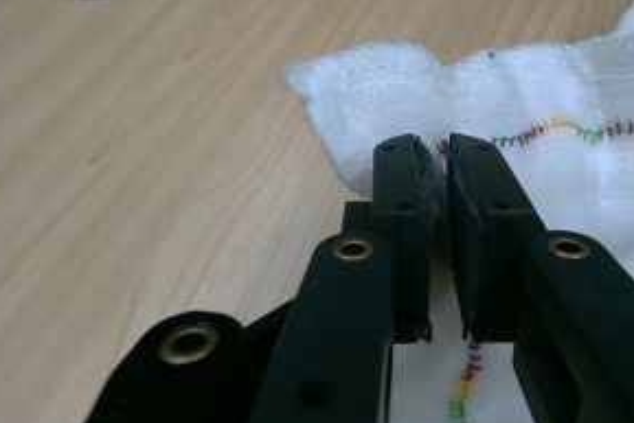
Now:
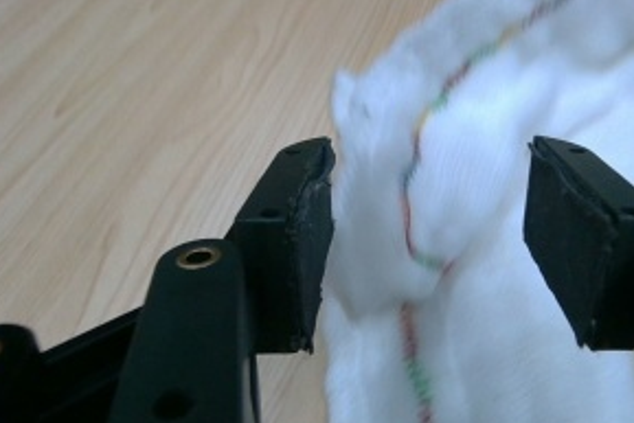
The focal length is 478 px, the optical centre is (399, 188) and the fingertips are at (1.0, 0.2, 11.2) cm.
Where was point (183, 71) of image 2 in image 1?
[214, 123]
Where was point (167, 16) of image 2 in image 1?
[200, 65]
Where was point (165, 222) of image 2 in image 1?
[192, 280]
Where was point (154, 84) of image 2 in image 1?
[186, 135]
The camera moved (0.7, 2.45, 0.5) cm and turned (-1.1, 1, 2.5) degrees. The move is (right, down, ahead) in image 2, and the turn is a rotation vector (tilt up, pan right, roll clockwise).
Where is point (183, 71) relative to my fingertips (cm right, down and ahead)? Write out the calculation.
Match in image 1: (214, 123)
Lens distortion: small
Corrected for the turn = (214, 123) rotated by (1.1, -1, -2.5) degrees = (201, 122)
Disparity in y = 122 − 71 = 51 px
Pixels from centre = 122 − 188 = -66 px
Depth = (focal length × move down − pixels from centre × move ahead) ÷ disparity = (478 × 2.45 − (-66) × 0.5) ÷ 51 = (1171.1 − (-33)) ÷ 51 = 1204.1 ÷ 51 = 23.6 cm
Right of the camera = (x − centre x) × depth ÷ focal length = (183 − 399) × 23.6 ÷ 478 = -10.7 cm
Down from the camera = (y − centre y) × depth ÷ focal length = (71 − 188) × 23.6 ÷ 478 = -5.8 cm
Offset = (right, down, depth) − fingertips = (-10.7, -5.8, 23.6) − (1.0, 0.2, 11.2) = (-11.7, -6.0, 12.4) cm
Between the fingers? no
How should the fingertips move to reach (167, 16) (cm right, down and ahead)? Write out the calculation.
Match in image 1: (200, 65)
Lens distortion: small
Corrected for the turn = (200, 65) rotated by (1.1, -1, -2.5) degrees = (184, 63)
Disparity in y = 63 − 16 = 47 px
Pixels from centre = 63 − 188 = -125 px
Depth = (focal length × move down − pixels from centre × move ahead) ÷ disparity = (478 × 2.45 − (-125) × 0.5) ÷ 47 = (1171.1 − (-62.5)) ÷ 47 = 1233.6 ÷ 47 = 26.2 cm
Right of the camera ≈ -12.8 cm
Down from the camera ≈ -9.6 cm
Offset = (right, down, depth) − fingertips = (-12.8, -9.6, 26.2) − (1.0, 0.2, 11.2) = (-13.8, -9.8, 15.0) cm
Between the fingers? no
